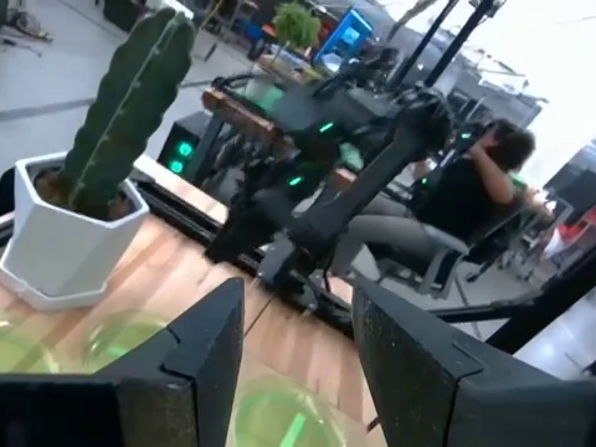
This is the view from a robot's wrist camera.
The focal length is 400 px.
In this image, the depth of the spot at (153, 26) is roughly 36cm.
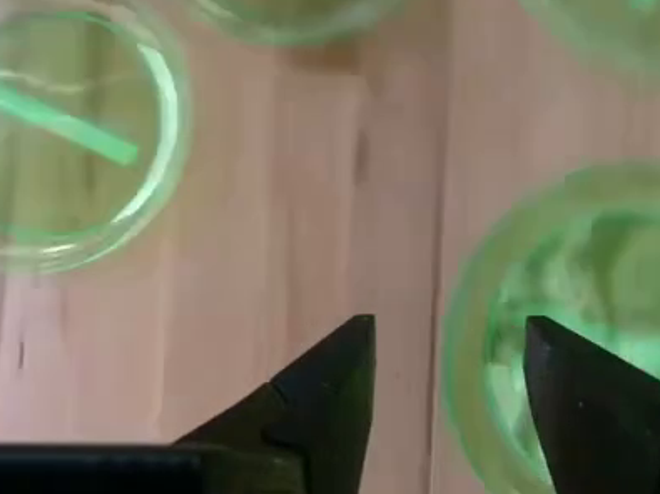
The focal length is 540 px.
In this image, the depth of the spot at (298, 187) is roughly 28cm.
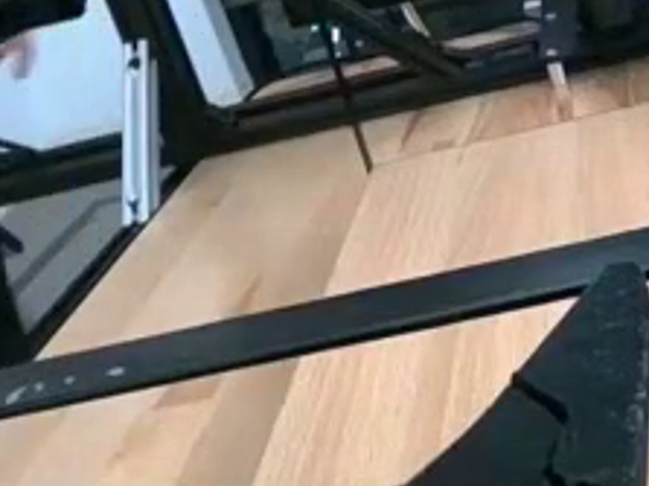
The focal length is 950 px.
In this image, the depth of the spot at (472, 394) is roughly 34cm.
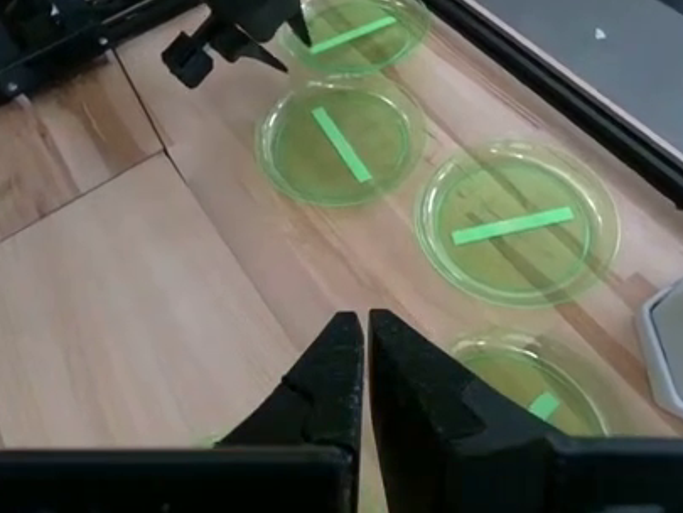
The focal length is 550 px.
In this image, the depth of the spot at (670, 323) is roughly 36cm.
